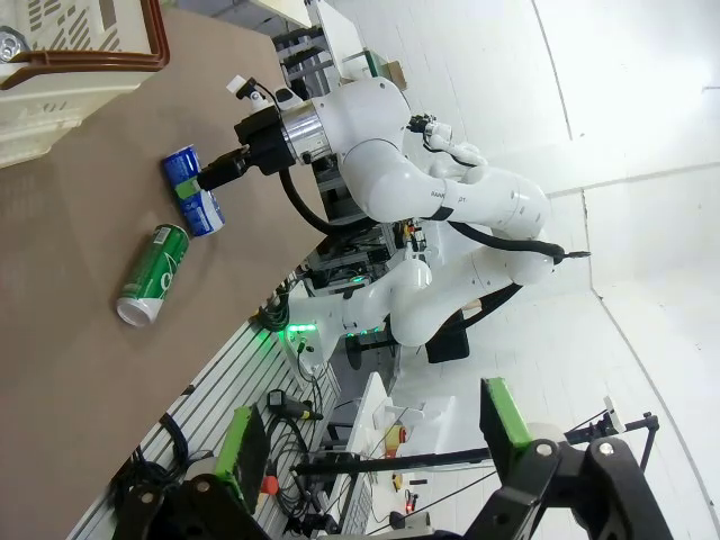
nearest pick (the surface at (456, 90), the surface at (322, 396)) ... The surface at (322, 396)
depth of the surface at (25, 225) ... 0.3 m
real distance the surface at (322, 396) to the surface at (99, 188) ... 0.9 m
